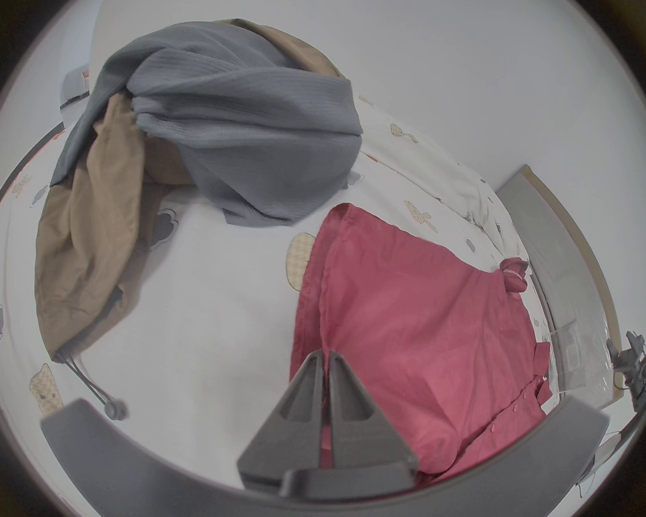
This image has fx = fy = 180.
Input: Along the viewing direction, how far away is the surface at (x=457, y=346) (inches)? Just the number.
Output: 5.8
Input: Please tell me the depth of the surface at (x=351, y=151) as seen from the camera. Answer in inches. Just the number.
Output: 6.6
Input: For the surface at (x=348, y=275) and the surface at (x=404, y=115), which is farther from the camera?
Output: surface at (x=404, y=115)
